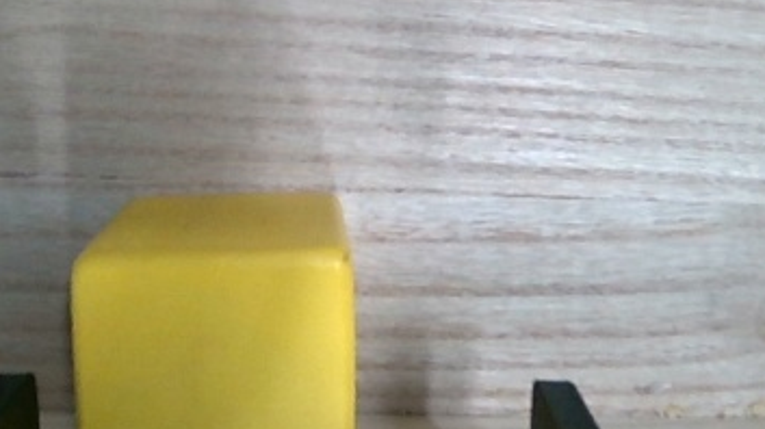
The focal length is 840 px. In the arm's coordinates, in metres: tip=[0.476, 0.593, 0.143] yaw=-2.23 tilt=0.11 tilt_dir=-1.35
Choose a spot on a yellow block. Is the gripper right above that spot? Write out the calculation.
Yellow block: pixel (217, 354)
Where the gripper would land: (292, 401)
Gap right in the picture ≈ -0.012 m
Gap up in the picture ≈ 0.016 m
Picture right, in the arm's axes = (cos(yaw), sin(yaw)) = (cos(-2.23), sin(-2.23)) = (-0.612, -0.790)
Picture up, in the arm's axes = (-sin(yaw), cos(yaw)) = (0.790, -0.612)
Move = gap right · picture right + gap up · picture up = -0.012 · (-0.612, -0.790) + 0.016 · (0.790, -0.612) = (0.020, 0.000) m
New position = tip + move = (0.476, 0.593) + (0.020, 0.000) = (0.496, 0.593) m
Distance to move = √(0.020² + 0.000²) = 0.02000 m
Lined up (within 0.02 m)? 0.02000 ≥ 0.02, so no
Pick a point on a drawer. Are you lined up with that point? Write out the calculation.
Drawer: pixel (516, 7)
Where the gripper would land: (292, 401)
Gap right in the picture ≈ 0.053 m
Gap up in the picture ≈ 0.078 m
Picture right, in the arm's axes = (cos(yaw), sin(yaw)) = (cos(-2.23), sin(-2.23)) = (-0.612, -0.790)
Picture up, in the arm's axes = (-sin(yaw), cos(yaw)) = (0.790, -0.612)
Move = gap right · picture right + gap up · picture up = 0.053 · (-0.612, -0.790) + 0.078 · (0.790, -0.612) = (0.029, -0.090) m
New position = tip + move = (0.476, 0.593) + (0.029, -0.090) = (0.505, 0.503) m
Distance to move = √(0.029² + (-0.090)²) = 0.095 m
Lined up (within 0.02 m)? 0.095 ≥ 0.02, so no
